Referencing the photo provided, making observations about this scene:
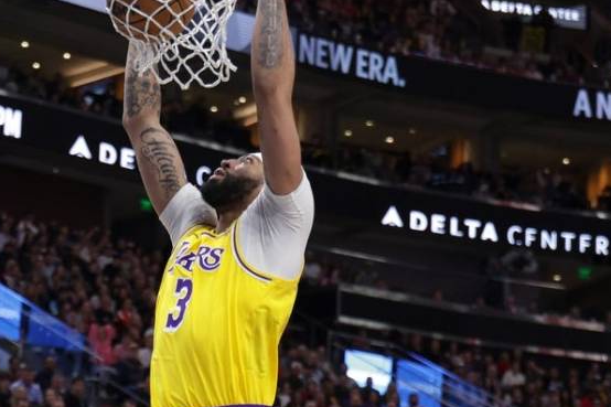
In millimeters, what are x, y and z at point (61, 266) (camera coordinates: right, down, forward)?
(-3431, 884, 23847)

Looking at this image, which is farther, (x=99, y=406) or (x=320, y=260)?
(x=320, y=260)

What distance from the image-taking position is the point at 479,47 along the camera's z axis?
35.4m

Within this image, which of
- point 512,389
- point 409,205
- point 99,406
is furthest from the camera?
point 409,205

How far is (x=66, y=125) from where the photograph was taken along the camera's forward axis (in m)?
28.1

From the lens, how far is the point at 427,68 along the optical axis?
110 ft

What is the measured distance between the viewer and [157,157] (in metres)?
6.61

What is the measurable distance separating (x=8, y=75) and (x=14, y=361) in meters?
9.90

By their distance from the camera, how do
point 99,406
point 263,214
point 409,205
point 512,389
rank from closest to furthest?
point 263,214
point 99,406
point 512,389
point 409,205

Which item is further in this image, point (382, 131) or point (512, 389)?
point (382, 131)

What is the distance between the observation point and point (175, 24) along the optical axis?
21.3 feet

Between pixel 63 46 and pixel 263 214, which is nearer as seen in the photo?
pixel 263 214

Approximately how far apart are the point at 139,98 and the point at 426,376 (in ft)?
63.1

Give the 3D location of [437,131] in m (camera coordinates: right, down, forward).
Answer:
(2.86, -1.56, 37.09)

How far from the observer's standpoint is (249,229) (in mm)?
6048

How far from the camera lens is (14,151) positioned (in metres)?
29.2

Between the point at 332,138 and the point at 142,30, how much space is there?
28734mm

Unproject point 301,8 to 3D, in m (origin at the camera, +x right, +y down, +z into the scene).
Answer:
(-0.07, -3.70, 32.25)

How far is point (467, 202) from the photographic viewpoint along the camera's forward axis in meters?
33.4

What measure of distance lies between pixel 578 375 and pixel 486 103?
224 inches

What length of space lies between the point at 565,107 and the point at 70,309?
15549 millimetres

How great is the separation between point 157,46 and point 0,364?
511 inches

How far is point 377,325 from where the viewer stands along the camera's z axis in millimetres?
29934
